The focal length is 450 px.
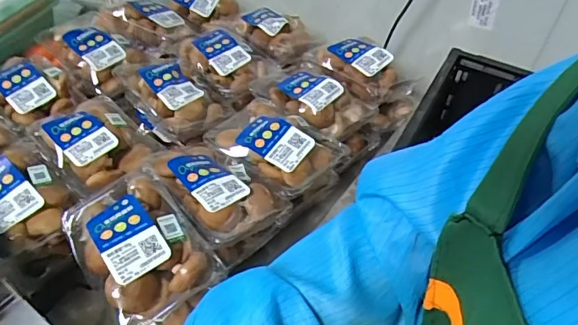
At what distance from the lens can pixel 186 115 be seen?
67.9 cm

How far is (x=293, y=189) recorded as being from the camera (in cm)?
57.0

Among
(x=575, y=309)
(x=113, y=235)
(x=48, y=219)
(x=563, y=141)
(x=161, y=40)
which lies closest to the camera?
(x=575, y=309)

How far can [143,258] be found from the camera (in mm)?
477

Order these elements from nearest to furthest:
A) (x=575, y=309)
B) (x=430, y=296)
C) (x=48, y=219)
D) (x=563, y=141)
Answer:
1. (x=575, y=309)
2. (x=563, y=141)
3. (x=430, y=296)
4. (x=48, y=219)

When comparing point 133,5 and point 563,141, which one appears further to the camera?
point 133,5

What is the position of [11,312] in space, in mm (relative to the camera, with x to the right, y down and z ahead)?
(-283, 153, 460)

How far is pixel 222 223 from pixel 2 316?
0.24m

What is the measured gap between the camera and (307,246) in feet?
1.15

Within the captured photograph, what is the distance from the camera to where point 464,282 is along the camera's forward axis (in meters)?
0.25

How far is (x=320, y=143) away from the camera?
0.65 meters

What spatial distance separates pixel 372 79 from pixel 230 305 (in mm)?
557

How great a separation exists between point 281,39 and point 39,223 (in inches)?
20.54

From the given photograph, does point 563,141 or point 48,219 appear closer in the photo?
point 563,141

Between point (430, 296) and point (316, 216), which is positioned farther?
point (316, 216)

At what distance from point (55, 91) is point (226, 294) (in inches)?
21.77

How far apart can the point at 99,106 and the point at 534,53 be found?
72.5cm

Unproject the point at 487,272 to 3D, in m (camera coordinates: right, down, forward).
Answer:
(0.099, 0.054, 0.224)

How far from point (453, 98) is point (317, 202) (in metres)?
0.33

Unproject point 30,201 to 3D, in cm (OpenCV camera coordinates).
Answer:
(-31.6, 4.8, 54.9)

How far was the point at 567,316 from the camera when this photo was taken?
7.10 inches

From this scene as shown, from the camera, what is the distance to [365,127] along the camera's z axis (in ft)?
2.59

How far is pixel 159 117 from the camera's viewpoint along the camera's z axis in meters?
0.69
